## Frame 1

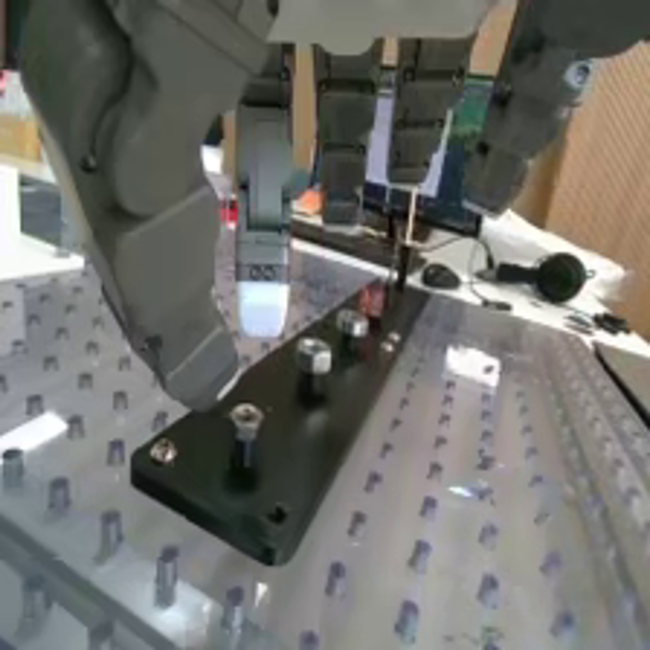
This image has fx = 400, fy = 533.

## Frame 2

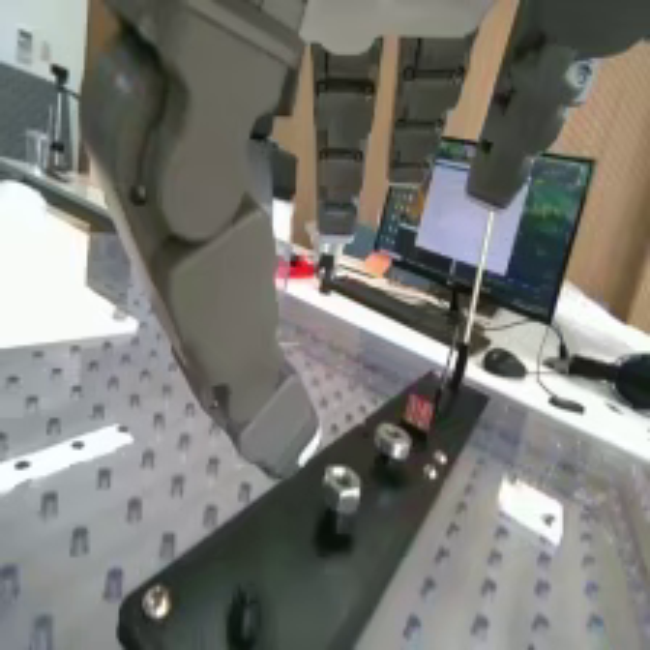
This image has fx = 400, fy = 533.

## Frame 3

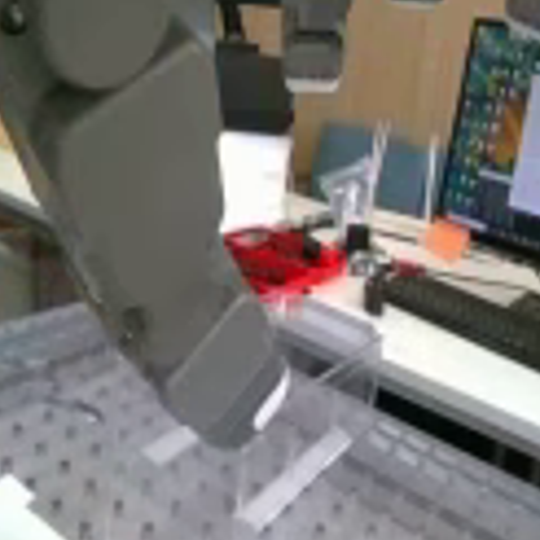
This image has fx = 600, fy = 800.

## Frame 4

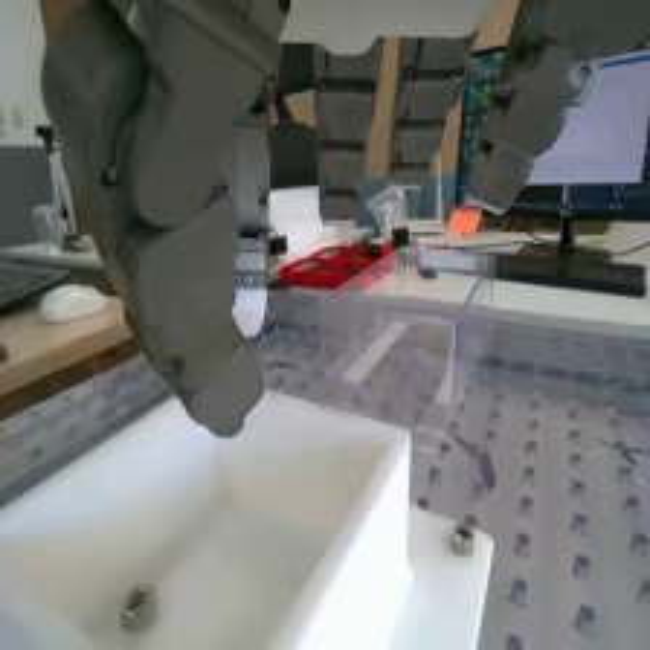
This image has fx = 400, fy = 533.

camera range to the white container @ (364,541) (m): 0.114
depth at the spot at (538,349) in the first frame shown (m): 0.400
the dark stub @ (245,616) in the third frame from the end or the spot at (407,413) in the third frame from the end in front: dark stub @ (245,616) in the third frame from the end
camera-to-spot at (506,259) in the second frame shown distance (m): 1.077
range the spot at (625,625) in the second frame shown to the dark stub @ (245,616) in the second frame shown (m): 0.200
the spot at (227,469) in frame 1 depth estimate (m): 0.156
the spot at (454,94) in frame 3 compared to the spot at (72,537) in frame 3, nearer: spot at (72,537) in frame 3
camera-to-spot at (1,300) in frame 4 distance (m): 0.624
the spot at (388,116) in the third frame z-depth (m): 2.967
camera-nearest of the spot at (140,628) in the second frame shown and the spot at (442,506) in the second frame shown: spot at (140,628) in the second frame shown
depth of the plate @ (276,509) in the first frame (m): 0.144
